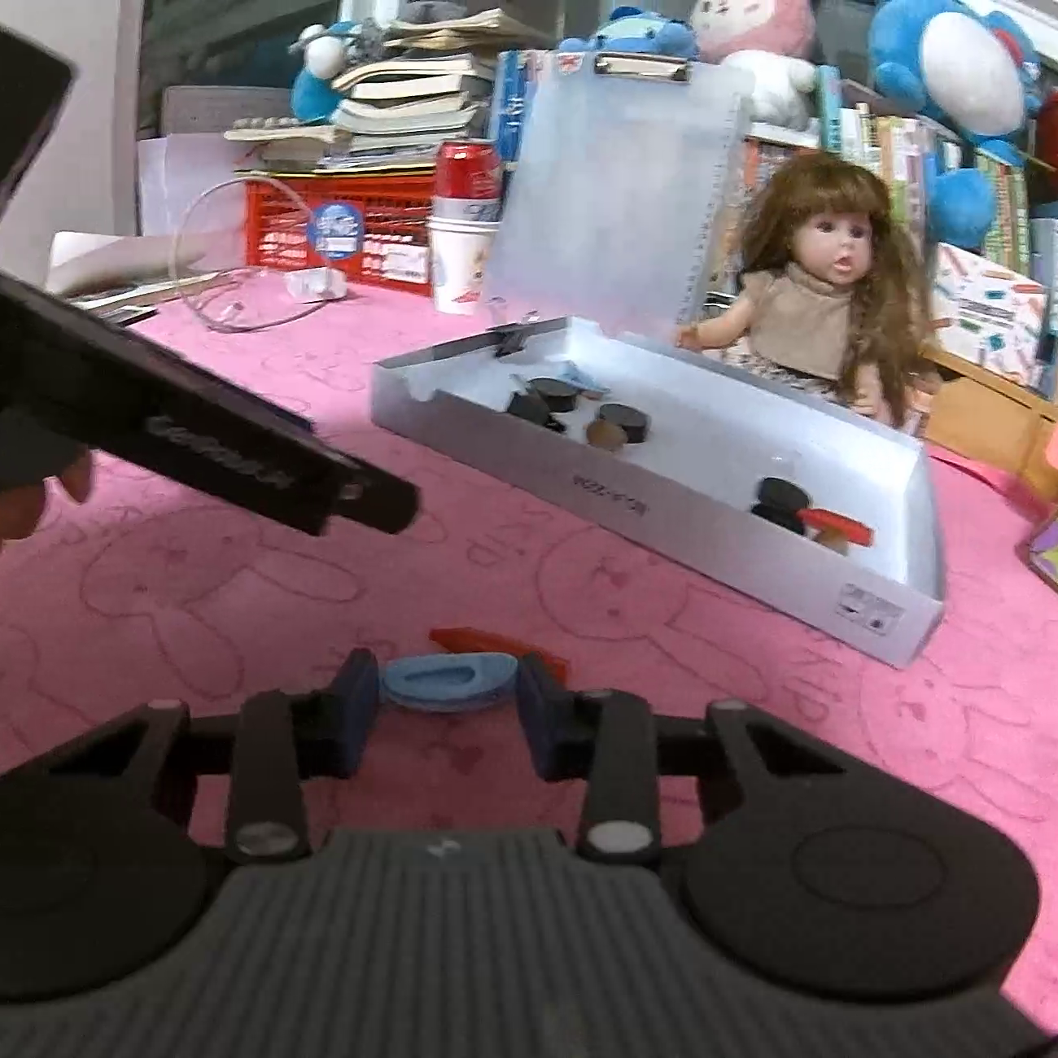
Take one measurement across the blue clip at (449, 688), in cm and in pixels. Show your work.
Real span ≈ 1.7 cm
Opposite edges: (449, 653), (450, 712)
Span in the image = √((450 - 449)² + (712 - 653)²) = 59 px
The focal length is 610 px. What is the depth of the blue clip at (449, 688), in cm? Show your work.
Depth = focal length × real span / span in the image = 610 × 1.7 / 59 = 17.6 cm
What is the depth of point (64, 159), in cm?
55.0
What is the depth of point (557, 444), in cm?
26.7
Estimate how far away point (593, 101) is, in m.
0.487
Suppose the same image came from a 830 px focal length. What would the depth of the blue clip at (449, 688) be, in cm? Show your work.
Depth = focal length × real span / span in the image = 830 × 1.7 / 59 = 23.9 cm
